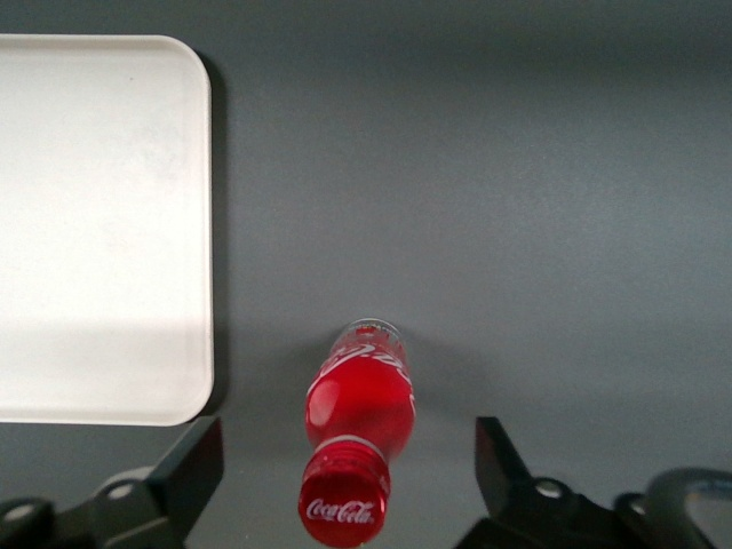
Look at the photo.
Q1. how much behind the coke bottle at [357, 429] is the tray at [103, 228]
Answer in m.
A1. 0.146 m.

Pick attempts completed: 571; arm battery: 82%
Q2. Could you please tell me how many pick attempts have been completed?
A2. 571 pick attempts

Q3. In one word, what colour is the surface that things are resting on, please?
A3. Grey

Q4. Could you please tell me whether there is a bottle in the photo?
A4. Yes, there is a bottle in the photo.

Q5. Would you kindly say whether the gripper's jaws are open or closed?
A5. They are open.

